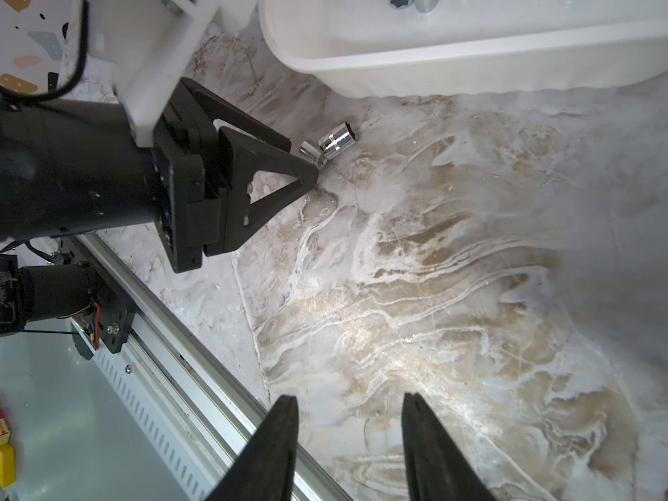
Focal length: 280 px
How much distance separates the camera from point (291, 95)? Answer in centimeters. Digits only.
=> 24.8
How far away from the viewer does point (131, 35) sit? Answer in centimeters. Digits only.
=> 11.9
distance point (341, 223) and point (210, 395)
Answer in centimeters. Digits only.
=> 22.1
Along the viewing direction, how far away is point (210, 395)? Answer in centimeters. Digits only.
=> 29.8
